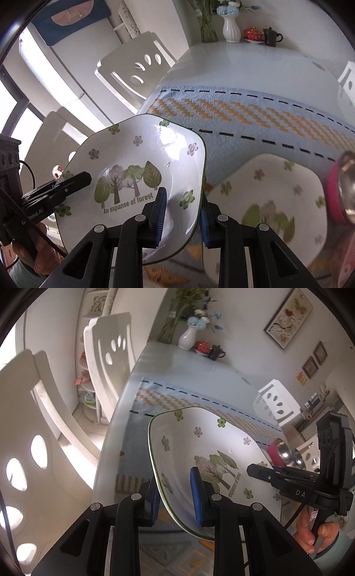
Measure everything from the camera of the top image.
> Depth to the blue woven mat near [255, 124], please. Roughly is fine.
The depth is 23 cm.
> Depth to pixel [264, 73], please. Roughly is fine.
The depth is 29 cm.
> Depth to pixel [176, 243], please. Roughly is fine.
The depth is 9 cm.
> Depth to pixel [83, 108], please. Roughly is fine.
The depth is 69 cm.
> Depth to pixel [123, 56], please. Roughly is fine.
The depth is 34 cm.
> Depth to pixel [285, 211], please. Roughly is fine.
The depth is 14 cm.
